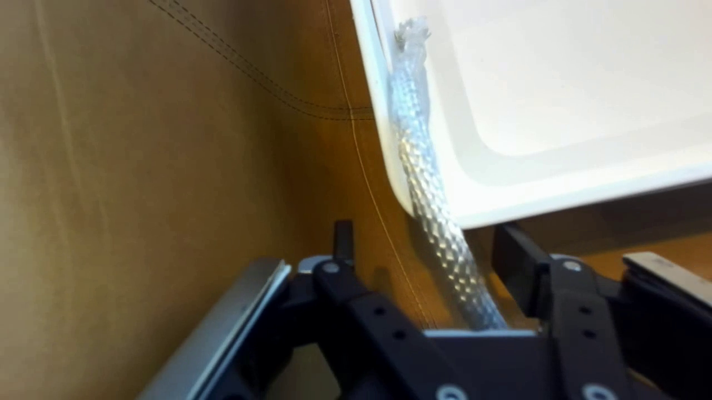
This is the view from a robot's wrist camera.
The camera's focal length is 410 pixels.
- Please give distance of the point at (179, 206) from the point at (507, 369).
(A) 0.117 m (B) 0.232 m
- (A)
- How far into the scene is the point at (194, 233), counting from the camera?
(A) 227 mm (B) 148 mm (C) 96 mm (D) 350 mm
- (B)
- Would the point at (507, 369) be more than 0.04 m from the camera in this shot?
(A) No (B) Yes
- (B)
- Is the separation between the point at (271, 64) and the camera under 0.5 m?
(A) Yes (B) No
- (A)
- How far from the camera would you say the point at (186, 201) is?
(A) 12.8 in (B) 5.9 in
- (B)
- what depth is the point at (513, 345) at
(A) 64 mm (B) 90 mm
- (B)
